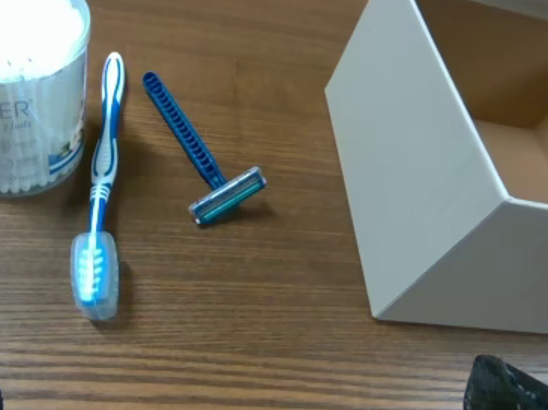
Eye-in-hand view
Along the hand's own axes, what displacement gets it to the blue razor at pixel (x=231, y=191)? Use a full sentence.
The fingertips will meet the blue razor at pixel (x=231, y=191) after a gripper-frame move of 0.002 m left, 0.036 m down and 0.168 m forward.

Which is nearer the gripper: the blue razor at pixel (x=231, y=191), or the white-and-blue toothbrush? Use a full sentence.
Of the two candidates, the blue razor at pixel (x=231, y=191) and the white-and-blue toothbrush, the one nearest the TCP is the white-and-blue toothbrush.

